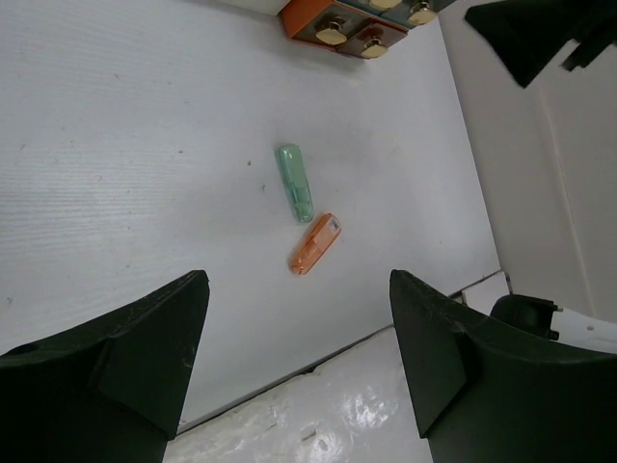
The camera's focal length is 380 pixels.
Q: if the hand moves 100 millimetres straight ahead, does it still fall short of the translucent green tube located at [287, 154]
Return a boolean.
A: True
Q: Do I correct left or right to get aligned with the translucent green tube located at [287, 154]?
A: left
